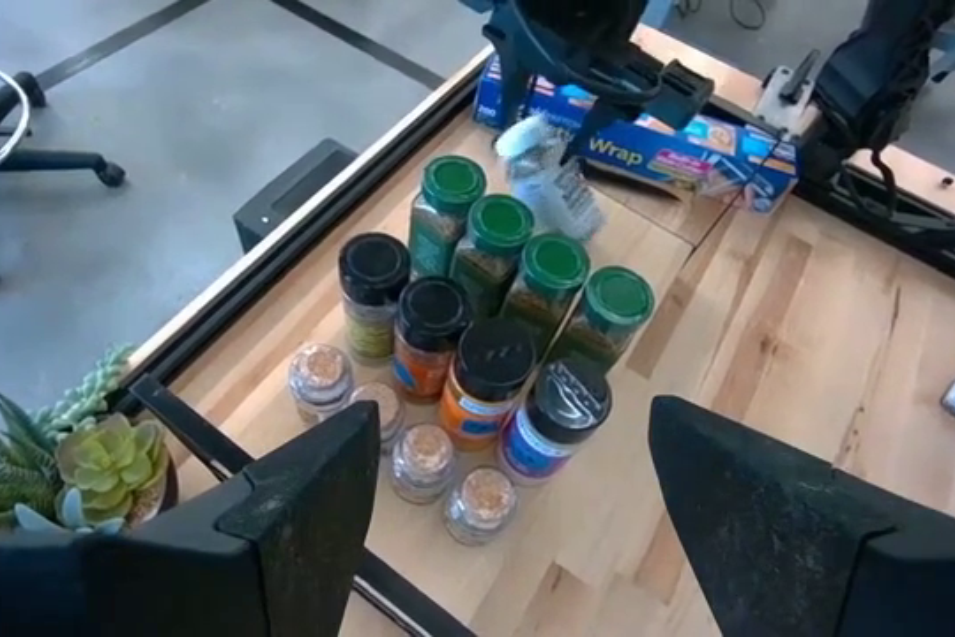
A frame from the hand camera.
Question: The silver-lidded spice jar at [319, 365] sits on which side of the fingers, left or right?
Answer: Left

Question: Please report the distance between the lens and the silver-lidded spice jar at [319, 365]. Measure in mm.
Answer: 358 millimeters

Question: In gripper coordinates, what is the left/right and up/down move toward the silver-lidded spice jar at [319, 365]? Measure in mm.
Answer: Left: 98 millimeters, then down: 91 millimeters

